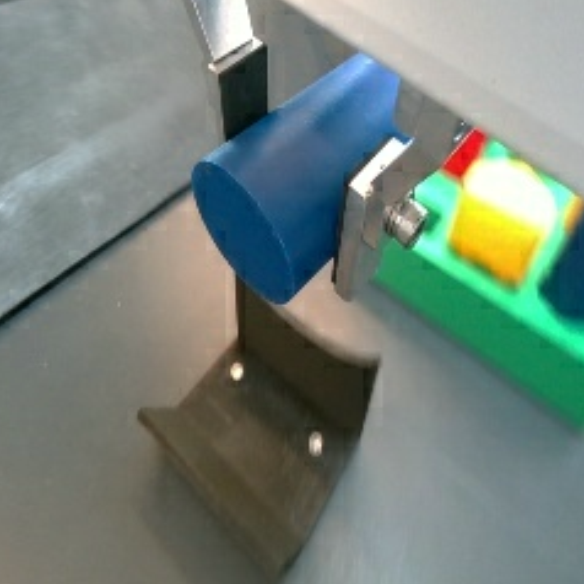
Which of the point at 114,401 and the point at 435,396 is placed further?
the point at 435,396

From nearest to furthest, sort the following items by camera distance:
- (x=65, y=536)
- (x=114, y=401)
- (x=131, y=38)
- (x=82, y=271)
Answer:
1. (x=65, y=536)
2. (x=114, y=401)
3. (x=82, y=271)
4. (x=131, y=38)

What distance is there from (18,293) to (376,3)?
1.232 feet

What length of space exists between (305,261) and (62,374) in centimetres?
26.9

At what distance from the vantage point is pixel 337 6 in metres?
0.076

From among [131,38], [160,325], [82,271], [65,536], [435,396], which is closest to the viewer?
[65,536]

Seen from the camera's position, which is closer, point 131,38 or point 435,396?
point 435,396

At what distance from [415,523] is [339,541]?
0.174 feet

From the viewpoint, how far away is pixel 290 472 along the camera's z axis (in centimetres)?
26.6

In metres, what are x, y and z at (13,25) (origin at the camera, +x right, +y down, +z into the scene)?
(-0.274, -0.197, 0.363)

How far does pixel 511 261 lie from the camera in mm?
302

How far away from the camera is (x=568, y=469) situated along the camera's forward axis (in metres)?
0.288

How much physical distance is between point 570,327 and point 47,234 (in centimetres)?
45.3

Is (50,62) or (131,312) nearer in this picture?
(131,312)

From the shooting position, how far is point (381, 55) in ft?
0.243

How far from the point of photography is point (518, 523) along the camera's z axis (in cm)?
26.4

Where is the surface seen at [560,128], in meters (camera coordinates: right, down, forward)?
(0.041, -0.019, 0.059)

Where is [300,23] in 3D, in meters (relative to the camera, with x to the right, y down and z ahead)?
(0.014, -0.325, 0.613)

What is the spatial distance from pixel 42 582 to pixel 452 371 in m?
0.318

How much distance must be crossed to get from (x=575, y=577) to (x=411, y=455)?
108 mm

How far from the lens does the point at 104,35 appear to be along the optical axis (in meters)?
0.415

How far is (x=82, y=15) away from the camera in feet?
1.320

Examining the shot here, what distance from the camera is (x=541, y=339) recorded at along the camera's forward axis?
29.8 cm
